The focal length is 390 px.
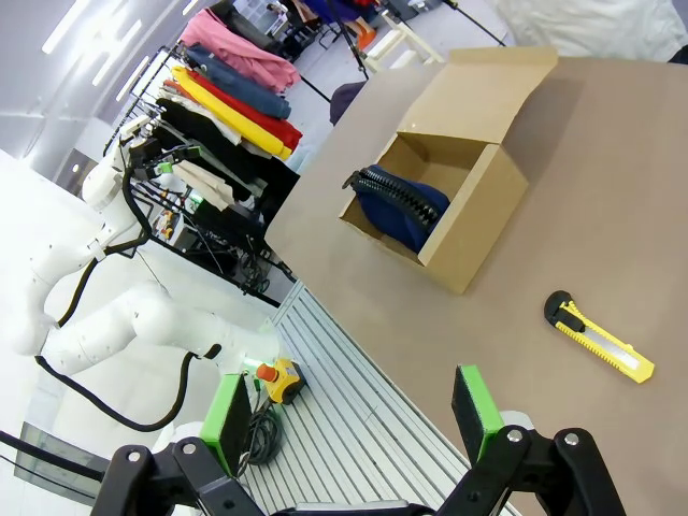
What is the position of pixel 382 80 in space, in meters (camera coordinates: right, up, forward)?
(0.105, 0.521, 1.002)

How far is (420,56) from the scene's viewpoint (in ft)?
8.424

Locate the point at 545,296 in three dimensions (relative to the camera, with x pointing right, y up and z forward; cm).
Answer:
(22.7, -3.4, 39.9)

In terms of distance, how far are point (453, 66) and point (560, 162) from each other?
283mm

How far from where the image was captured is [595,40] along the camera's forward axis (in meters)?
0.483

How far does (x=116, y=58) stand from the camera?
4195 mm

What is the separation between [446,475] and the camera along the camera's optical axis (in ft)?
1.680

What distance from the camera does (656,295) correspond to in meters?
0.296

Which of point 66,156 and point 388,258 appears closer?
point 388,258

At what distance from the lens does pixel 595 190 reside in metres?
0.397

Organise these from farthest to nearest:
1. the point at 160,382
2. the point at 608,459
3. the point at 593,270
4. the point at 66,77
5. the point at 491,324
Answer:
the point at 66,77, the point at 160,382, the point at 491,324, the point at 593,270, the point at 608,459

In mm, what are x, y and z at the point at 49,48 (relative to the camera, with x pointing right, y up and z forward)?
(-2388, 1761, 2118)

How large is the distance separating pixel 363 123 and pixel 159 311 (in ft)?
2.186

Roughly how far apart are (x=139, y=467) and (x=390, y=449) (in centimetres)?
60.2

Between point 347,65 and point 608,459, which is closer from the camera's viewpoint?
point 608,459

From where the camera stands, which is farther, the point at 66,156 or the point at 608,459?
the point at 66,156

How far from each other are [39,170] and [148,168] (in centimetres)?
468.1

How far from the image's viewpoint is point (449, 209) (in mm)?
449

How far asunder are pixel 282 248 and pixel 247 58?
4.635 feet

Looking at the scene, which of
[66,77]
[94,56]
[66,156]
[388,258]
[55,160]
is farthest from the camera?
[66,156]

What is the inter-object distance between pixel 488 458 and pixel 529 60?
57.6cm

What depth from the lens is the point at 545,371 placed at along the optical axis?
0.359 metres

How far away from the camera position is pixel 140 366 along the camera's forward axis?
1883 mm
